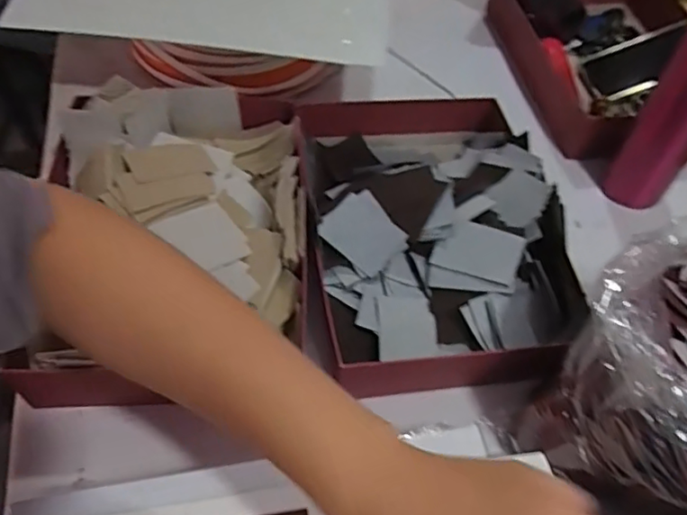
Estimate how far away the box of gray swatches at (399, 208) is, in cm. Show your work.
Opposite edges: (447, 99), (445, 389)
Real size ≈ 26.3 cm
Size in the image = √((447 - 445)² + (389 - 99)²) = 290 px
Focal length ≈ 570 px
Depth = focal length · real size / size in the image = 570 · 26.3 / 290 = 51.7 cm
